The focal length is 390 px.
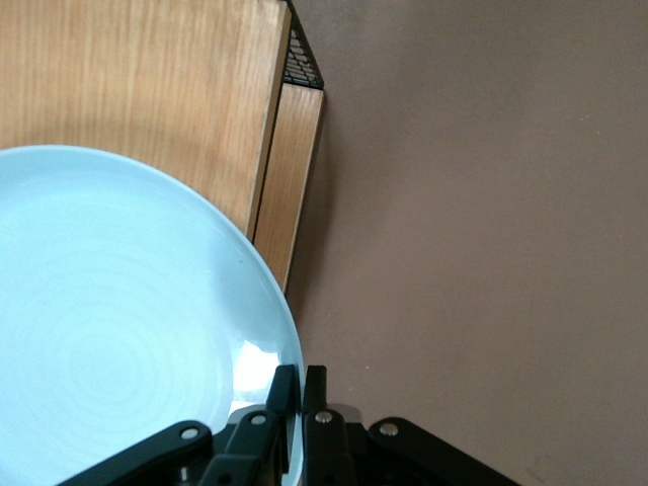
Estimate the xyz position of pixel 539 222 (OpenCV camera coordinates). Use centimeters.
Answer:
(16.1, -1.7, 29.5)

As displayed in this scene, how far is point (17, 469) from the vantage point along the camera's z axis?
0.18 m

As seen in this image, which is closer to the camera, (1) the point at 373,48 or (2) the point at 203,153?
(2) the point at 203,153

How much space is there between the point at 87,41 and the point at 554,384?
14.84 inches

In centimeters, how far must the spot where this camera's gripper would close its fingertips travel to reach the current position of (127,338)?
7.6

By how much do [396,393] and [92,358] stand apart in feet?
0.79

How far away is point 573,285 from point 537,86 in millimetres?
152

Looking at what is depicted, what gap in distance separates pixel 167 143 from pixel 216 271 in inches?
2.09

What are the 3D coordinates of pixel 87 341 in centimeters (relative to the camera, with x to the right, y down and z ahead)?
(-10.2, 4.1, 16.5)

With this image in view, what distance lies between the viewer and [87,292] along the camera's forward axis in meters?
0.16

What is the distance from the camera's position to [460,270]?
307 millimetres

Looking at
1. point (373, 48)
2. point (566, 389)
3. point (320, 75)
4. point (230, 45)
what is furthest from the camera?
point (566, 389)

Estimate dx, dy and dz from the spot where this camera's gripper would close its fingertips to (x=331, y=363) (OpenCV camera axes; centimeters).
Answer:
(1.5, 4.1, 16.6)

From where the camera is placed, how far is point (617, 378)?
31.2cm

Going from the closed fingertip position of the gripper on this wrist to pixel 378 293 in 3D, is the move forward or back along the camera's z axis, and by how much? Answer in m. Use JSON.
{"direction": "forward", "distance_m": 0.152}

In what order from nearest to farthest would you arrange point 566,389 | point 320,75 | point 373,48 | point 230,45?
point 230,45 → point 320,75 → point 373,48 → point 566,389

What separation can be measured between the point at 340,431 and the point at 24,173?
143mm

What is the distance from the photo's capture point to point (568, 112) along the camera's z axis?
280mm

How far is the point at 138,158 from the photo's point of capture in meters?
0.15

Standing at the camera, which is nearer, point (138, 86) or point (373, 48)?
point (138, 86)

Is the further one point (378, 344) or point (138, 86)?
point (378, 344)

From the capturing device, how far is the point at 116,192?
0.475 feet

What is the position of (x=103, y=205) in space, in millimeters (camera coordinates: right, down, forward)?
(-84, -15, 147)

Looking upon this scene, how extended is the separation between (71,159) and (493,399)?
1.103 feet

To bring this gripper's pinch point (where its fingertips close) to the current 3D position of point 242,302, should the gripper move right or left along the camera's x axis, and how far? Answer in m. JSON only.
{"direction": "left", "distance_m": 0.023}

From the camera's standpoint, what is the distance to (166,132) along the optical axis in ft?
0.49

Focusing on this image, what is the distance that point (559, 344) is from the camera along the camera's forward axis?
31.1 centimetres
